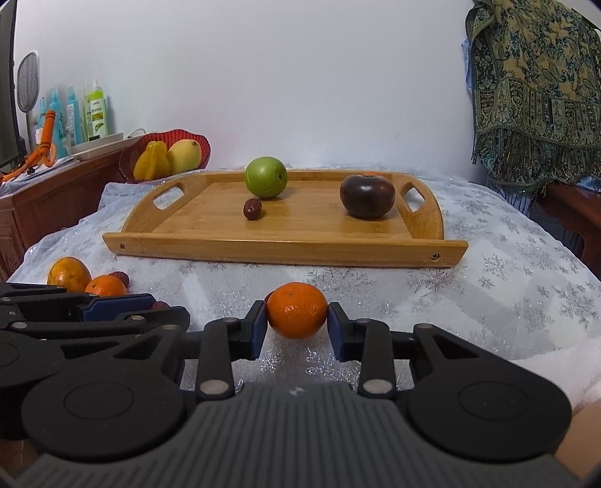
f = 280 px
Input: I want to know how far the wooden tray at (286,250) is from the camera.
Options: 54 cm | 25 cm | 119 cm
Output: 25 cm
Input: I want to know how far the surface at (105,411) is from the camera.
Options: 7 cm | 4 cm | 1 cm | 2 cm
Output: 4 cm
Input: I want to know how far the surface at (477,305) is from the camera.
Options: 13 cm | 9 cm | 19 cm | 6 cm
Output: 19 cm
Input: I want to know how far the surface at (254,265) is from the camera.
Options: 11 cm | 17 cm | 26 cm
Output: 26 cm
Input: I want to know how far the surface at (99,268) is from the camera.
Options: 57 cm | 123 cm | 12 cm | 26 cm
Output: 26 cm
